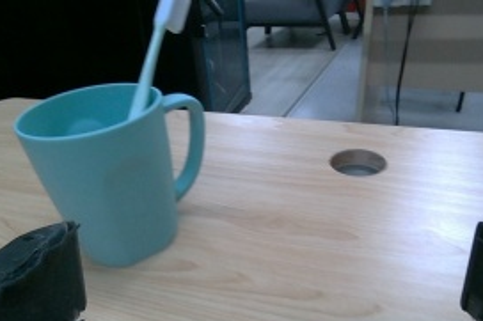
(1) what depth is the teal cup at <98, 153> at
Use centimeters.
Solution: Approximately 20.1 cm
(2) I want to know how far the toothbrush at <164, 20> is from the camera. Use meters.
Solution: Approximately 0.239 m
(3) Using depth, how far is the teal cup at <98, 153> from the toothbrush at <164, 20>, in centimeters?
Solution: Approximately 10.0 cm
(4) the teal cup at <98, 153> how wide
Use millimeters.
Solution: Approximately 113 mm
